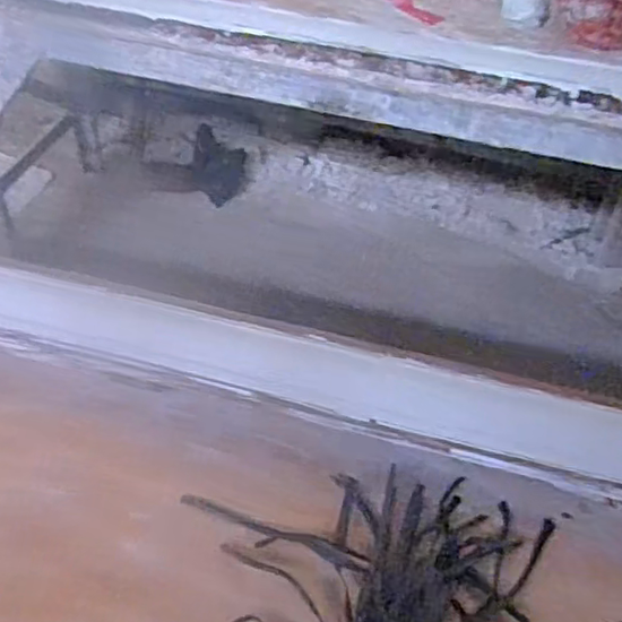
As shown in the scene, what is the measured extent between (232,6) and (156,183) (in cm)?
135.5

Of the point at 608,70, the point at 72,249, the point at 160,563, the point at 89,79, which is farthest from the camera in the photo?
the point at 72,249

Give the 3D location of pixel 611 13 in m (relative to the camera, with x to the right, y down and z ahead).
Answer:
(0.691, -0.687, 1.641)

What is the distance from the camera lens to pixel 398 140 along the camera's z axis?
8.950 ft

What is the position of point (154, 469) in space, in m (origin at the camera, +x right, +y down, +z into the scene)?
(-0.183, 0.185, 0.802)

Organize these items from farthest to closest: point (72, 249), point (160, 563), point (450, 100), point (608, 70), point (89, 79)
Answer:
point (72, 249)
point (89, 79)
point (608, 70)
point (450, 100)
point (160, 563)

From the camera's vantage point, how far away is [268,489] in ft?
2.565

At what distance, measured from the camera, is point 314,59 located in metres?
1.483

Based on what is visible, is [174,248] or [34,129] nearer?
[34,129]

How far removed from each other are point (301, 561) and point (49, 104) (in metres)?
2.274

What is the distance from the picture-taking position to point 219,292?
2875 mm

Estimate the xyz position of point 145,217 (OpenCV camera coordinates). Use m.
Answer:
(-0.663, -0.372, 2.758)

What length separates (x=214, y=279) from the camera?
112.06 inches

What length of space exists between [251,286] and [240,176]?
0.460 m

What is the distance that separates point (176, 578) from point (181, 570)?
10 millimetres

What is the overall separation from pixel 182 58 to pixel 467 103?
635 millimetres

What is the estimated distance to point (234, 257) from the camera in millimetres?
2826

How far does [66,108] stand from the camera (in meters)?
2.489

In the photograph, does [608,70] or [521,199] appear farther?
[521,199]

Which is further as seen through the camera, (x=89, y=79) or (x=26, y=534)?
(x=89, y=79)

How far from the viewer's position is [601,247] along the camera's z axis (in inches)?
98.95

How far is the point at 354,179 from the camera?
277.7cm

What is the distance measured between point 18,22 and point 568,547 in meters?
1.582
